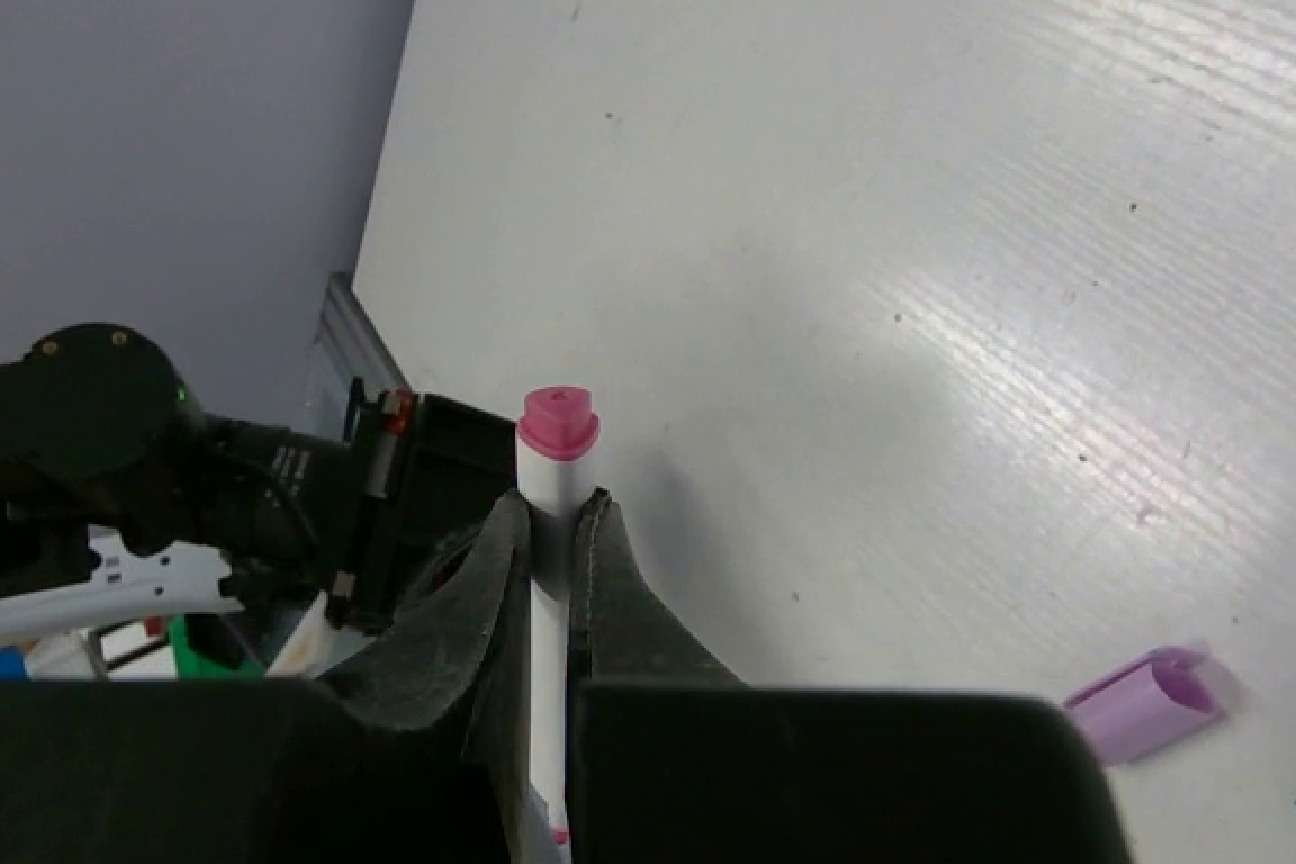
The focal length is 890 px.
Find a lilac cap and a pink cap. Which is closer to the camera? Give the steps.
Lilac cap: pixel (1148, 703), depth ≈ 24.8 cm
Pink cap: pixel (559, 424), depth ≈ 13.3 cm
Depths: 13.3 < 24.8
Closer to the camera: pink cap
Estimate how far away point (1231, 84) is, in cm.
24.1
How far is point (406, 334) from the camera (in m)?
0.703
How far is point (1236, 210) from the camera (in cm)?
24.1
